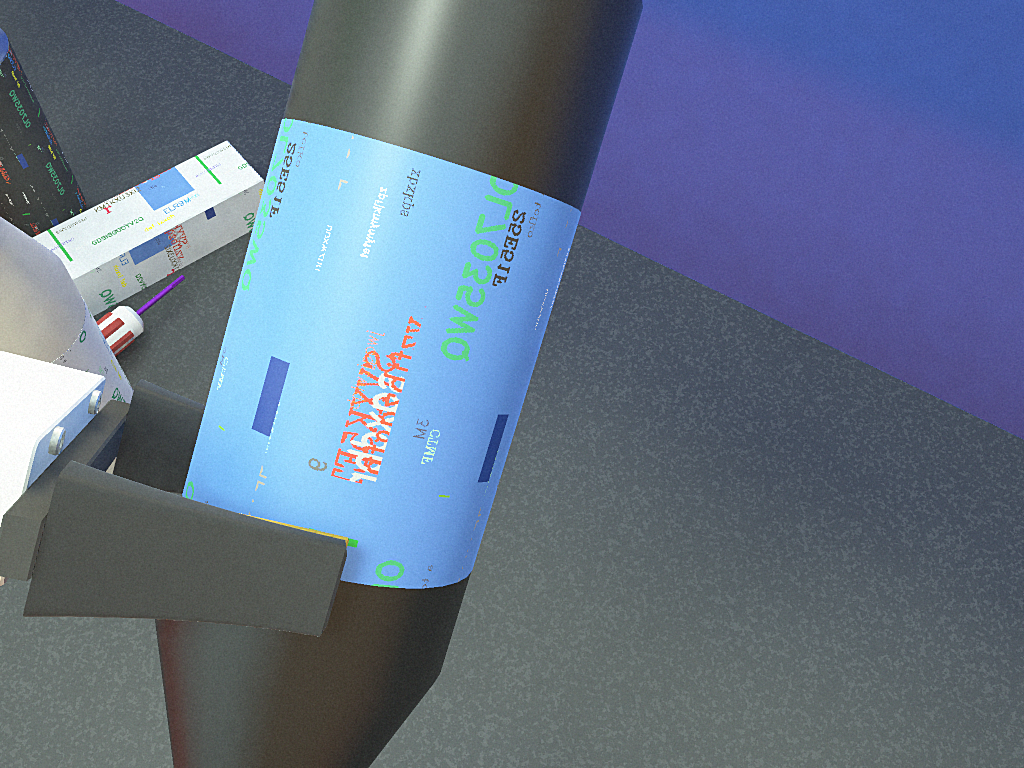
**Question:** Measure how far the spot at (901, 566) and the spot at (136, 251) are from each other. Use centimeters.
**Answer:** 46.6

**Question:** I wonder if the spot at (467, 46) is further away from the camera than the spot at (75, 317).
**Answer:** No.

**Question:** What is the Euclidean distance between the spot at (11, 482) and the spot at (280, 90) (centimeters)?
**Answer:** 61.3

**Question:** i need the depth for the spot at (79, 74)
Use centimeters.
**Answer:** 73.4

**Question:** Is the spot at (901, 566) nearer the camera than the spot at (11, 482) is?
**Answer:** No.

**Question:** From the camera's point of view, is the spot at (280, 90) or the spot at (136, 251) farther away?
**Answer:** spot at (280, 90)

